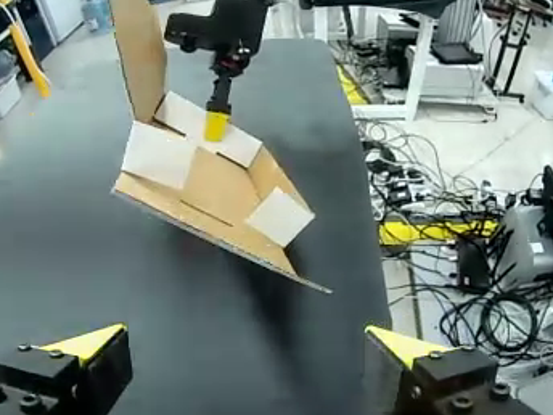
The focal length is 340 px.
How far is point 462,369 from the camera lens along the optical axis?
0.237 ft

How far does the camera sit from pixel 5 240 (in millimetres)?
395

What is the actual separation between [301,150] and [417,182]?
1.087 metres

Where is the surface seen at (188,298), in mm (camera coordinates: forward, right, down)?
(339, -91, 95)

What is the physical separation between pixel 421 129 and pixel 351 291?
5.252 feet

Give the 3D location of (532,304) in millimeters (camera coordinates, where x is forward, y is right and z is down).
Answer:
(895, 899, 329)

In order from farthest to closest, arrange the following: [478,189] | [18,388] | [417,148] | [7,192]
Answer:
[417,148] → [478,189] → [7,192] → [18,388]

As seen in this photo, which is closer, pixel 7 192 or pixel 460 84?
pixel 7 192

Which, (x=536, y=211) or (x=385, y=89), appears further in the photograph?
(x=385, y=89)

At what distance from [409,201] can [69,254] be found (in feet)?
4.088

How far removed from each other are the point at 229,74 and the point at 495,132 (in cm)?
189.6

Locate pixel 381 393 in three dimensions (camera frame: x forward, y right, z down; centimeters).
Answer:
(9.7, 3.6, 6.1)

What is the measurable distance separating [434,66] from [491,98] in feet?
1.725

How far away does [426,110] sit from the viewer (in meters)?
1.777

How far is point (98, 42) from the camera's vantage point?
2.861 meters

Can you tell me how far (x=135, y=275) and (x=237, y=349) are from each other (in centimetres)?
14.6

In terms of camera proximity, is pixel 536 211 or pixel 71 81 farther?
pixel 536 211

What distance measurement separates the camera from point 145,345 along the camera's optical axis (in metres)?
0.305

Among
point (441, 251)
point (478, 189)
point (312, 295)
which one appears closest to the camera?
point (312, 295)

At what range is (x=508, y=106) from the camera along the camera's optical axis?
1824mm

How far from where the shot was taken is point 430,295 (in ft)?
3.339

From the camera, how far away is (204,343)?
1.008ft

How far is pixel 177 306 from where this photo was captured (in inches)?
13.09
